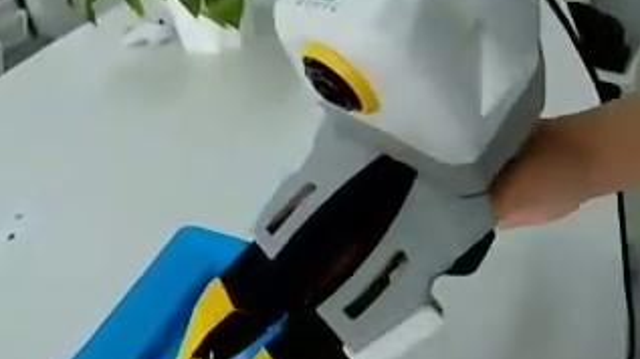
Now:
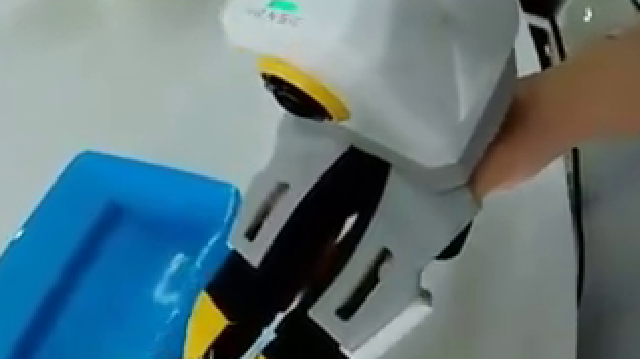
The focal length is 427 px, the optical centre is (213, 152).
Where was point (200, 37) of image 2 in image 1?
[291, 111]
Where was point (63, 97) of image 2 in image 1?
[161, 166]
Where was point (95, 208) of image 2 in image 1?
[193, 278]
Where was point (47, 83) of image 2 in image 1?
[145, 150]
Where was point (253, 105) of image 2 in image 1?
hidden
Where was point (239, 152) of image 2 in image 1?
hidden
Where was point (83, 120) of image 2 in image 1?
[181, 189]
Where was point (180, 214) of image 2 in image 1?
hidden
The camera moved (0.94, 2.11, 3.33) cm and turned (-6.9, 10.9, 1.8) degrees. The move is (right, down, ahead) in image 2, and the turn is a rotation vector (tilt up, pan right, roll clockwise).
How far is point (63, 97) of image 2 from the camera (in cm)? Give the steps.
In image 1: (161, 166)
Lens distortion: too large to triangulate
Estimated depth: about 44.7 cm
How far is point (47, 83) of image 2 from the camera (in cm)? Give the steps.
In image 1: (145, 150)
Lens distortion: too large to triangulate
Estimated depth: about 47.3 cm
